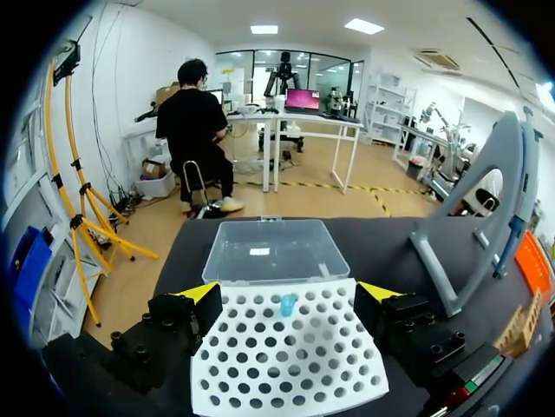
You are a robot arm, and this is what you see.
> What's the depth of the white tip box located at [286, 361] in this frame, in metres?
0.091 metres.
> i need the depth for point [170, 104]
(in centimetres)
80.5 centimetres.
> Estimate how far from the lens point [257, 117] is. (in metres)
1.286 metres.
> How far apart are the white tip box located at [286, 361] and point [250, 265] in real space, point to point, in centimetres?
13.3 centimetres.
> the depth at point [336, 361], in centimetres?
9.2 centimetres.
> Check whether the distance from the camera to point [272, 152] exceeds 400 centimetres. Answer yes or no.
No.
